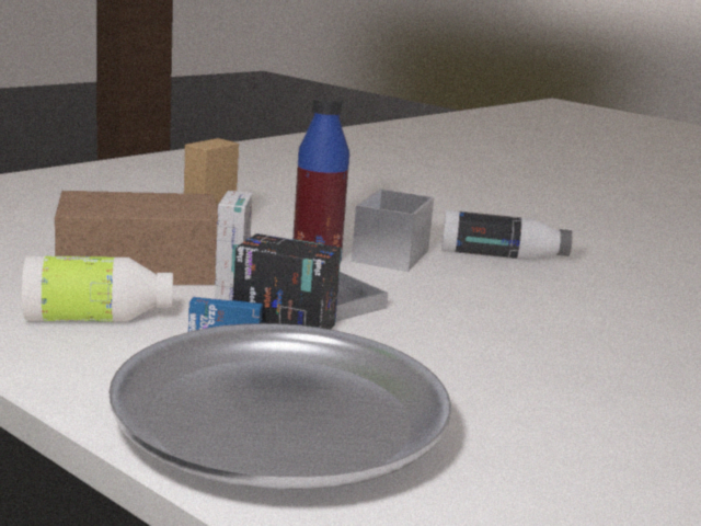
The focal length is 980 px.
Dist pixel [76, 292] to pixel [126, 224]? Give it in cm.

12

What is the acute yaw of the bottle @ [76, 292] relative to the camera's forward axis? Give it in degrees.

79

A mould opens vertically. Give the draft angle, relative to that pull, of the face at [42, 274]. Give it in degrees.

46

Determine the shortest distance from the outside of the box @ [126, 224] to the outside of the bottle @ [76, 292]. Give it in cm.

6

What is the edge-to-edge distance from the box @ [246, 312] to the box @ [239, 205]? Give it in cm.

6

